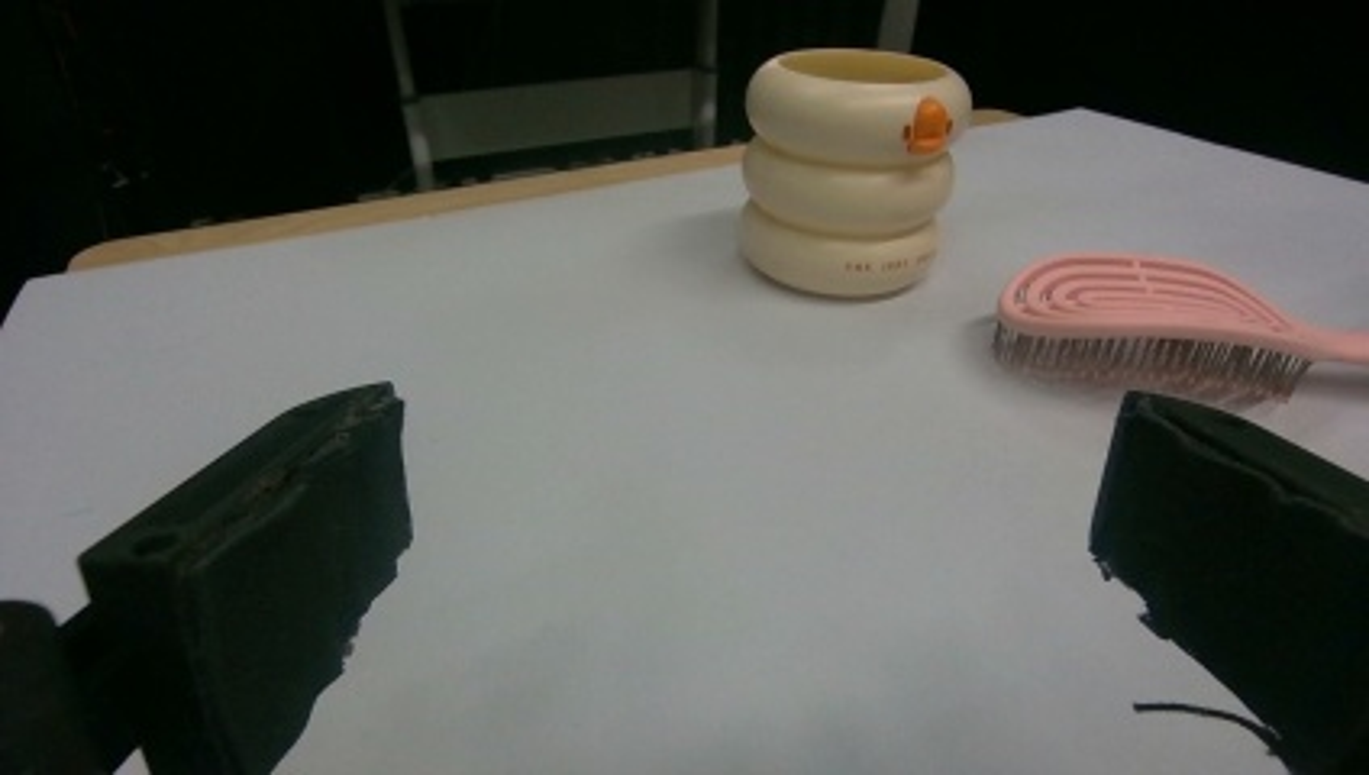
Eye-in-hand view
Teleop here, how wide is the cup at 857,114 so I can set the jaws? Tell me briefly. Maybe 10 centimetres.
